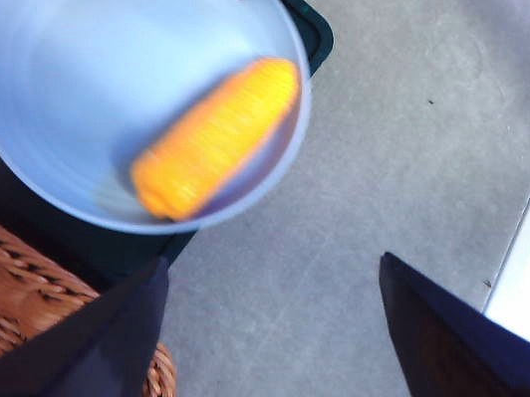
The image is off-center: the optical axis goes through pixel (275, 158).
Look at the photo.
> From the gripper's fingertips, what is the position of the corn, in m? Axes: x right, y down, z forward.
(-0.058, -0.021, 0.146)
